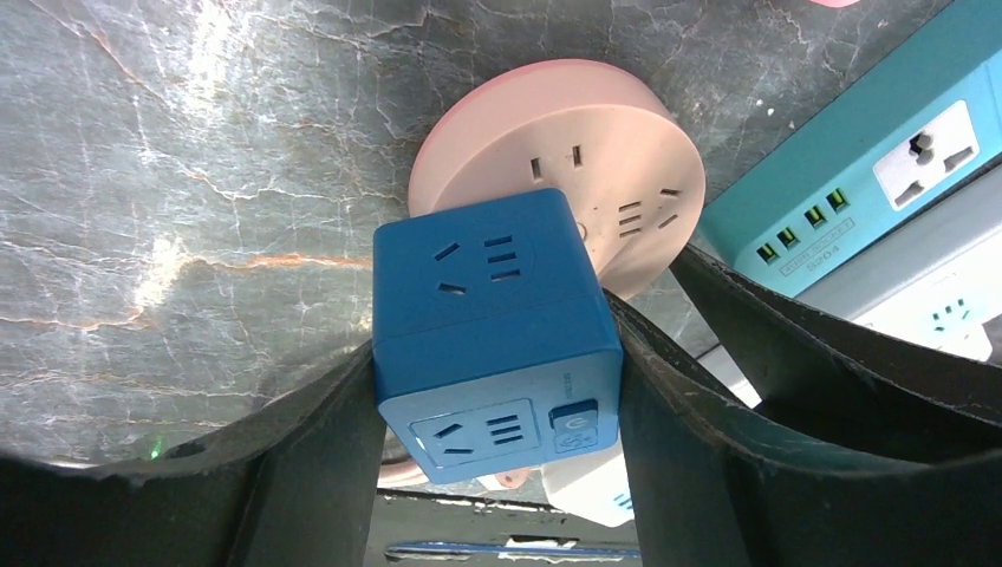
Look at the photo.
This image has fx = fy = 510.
Operator: If you moved straight from the lens to each object at the same pace, which trip, to the cube at pixel (490, 331) or the teal power strip, would be slower?
Robot: The teal power strip
Operator: If the teal power strip gets towed away from the middle of the image, which side goes first, left or right?
Robot: Right
Operator: If the robot collected items in top-down order as shown in the photo, which of the teal power strip or the cube at pixel (490, 331) would be collected earlier?
Robot: The teal power strip
Operator: Is the teal power strip neither right of the centre nor in the exact middle of the photo?
Robot: No
Operator: Which of the teal power strip or the cube at pixel (490, 331) could the wrist camera touch with a shorter straight move?
Robot: The cube
